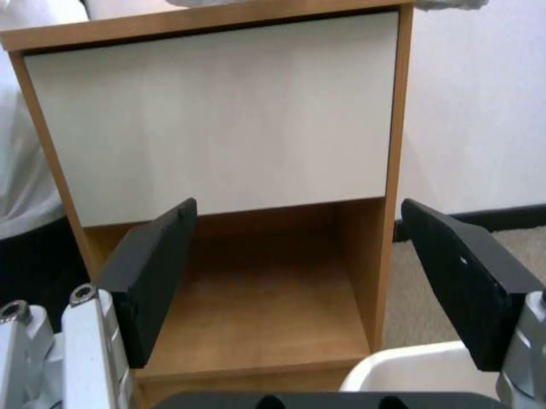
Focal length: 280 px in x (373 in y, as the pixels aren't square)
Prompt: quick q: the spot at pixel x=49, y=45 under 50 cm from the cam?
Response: Yes

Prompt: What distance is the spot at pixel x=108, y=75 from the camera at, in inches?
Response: Approx. 10 in

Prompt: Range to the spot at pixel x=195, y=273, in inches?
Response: Approx. 24 in

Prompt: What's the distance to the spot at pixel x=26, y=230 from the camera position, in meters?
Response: Approx. 0.33 m

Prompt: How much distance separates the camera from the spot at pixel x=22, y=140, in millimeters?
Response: Approx. 312 mm

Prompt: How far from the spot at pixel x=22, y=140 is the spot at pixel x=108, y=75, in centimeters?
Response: Approx. 14 cm

